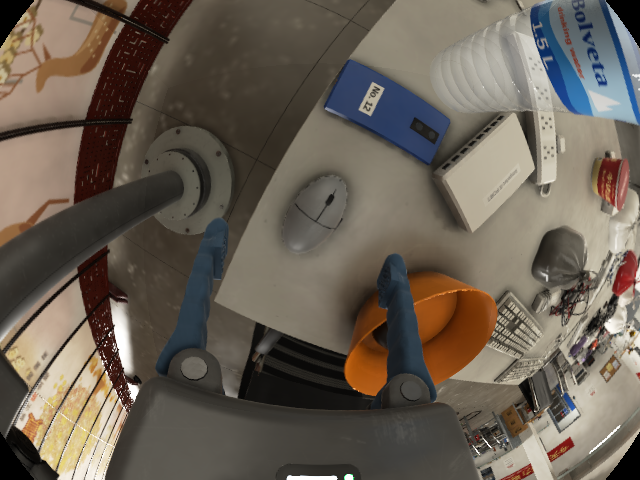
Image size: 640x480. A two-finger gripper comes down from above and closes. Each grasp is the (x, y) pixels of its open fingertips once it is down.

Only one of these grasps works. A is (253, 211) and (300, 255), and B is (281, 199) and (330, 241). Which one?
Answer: B

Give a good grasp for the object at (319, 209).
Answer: [[289, 190], [337, 236]]

